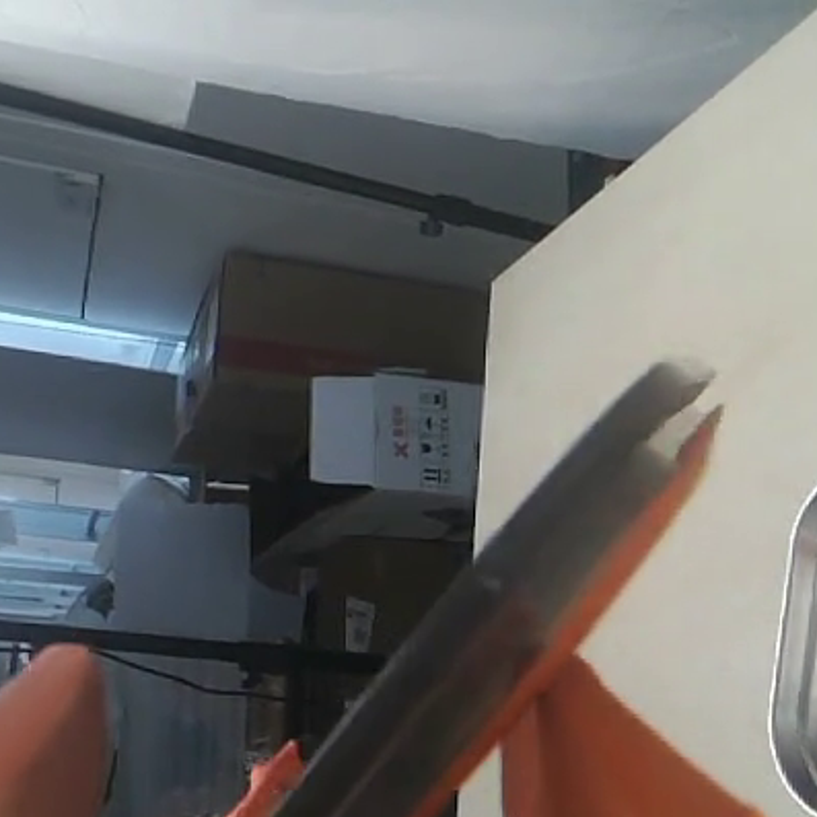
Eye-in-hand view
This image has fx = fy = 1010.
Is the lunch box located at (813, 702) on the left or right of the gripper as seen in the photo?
right
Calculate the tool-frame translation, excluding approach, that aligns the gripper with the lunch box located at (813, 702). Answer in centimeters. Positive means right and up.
22.6, -19.3
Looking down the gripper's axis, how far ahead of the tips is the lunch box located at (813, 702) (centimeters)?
28.5
